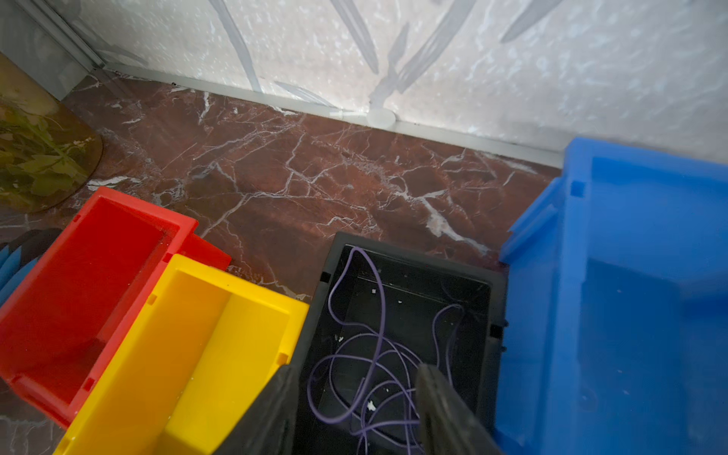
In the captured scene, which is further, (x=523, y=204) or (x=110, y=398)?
(x=523, y=204)

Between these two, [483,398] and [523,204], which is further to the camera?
[523,204]

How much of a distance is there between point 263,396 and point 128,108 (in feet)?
1.76

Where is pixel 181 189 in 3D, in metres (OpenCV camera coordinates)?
(-0.229, -0.049, 0.336)

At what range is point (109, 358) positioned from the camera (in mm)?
179

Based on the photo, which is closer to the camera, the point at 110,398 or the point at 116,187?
the point at 110,398

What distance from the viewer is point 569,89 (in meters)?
0.25

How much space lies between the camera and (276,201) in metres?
0.31

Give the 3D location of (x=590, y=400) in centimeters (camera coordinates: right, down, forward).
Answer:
(18.0, 12.2, 19.5)

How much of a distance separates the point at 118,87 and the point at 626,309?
29.32 inches

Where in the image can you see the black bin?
[413, 252]

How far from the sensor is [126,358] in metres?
0.18

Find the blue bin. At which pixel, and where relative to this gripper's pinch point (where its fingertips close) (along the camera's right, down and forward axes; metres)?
(630, 275), offset (0.240, -0.013, 0.128)

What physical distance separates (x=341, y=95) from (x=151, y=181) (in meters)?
0.28

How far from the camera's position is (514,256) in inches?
8.70

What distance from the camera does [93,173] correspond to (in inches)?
14.49

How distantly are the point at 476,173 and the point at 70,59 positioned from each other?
748 mm

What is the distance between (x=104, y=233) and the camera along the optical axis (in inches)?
9.95

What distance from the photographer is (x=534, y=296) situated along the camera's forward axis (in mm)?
167
